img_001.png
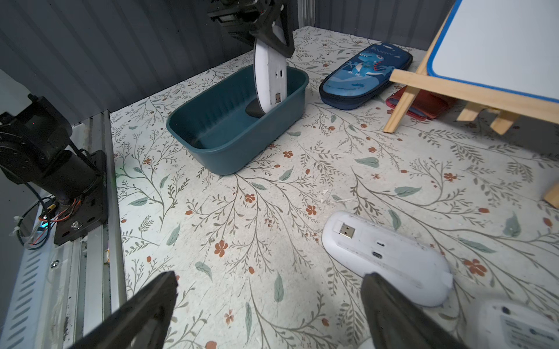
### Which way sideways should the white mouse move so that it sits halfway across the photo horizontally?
left

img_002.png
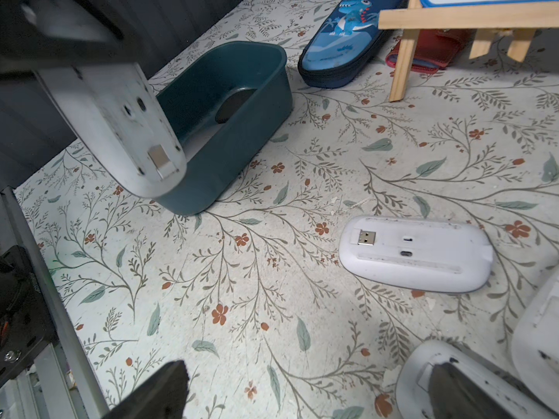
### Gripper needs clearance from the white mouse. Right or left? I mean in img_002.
left

